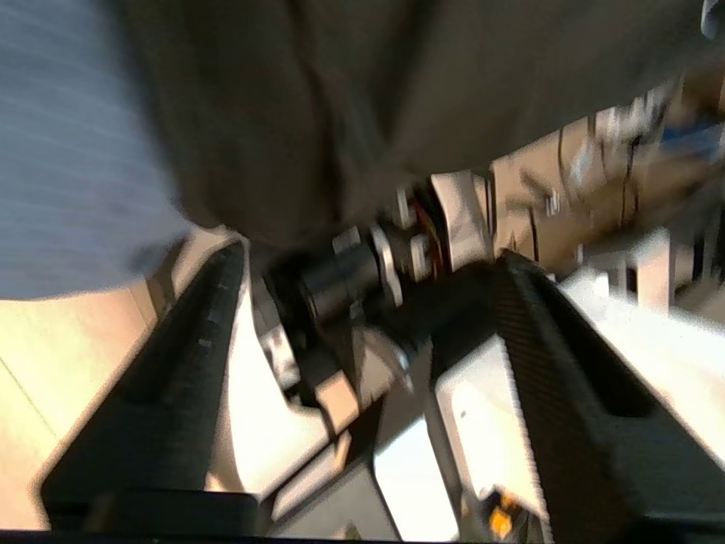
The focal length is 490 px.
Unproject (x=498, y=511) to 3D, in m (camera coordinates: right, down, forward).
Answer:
(0.116, 0.206, 0.428)

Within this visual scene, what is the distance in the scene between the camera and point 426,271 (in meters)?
0.79

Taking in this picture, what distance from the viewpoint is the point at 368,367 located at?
516 millimetres

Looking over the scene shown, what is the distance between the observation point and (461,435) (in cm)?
38.7

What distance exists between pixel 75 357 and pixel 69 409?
0.07 m

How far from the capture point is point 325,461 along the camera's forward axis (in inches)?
13.44

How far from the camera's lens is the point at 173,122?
0.472 feet

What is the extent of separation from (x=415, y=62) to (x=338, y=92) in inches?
1.49

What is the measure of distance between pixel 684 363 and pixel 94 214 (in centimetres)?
38.7

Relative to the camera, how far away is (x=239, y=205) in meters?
0.18

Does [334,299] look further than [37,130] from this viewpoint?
Yes

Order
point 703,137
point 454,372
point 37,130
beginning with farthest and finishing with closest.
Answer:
point 703,137
point 454,372
point 37,130

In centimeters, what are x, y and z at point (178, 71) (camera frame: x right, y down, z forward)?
(-5.3, -5.7, 13.8)

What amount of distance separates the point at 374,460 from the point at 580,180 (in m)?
1.09

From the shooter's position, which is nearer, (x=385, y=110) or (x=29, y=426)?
(x=385, y=110)

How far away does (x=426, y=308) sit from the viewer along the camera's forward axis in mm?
491

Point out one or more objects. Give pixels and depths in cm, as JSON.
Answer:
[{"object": "garment", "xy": [300, 113], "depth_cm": 16.7}]

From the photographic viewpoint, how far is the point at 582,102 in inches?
11.19
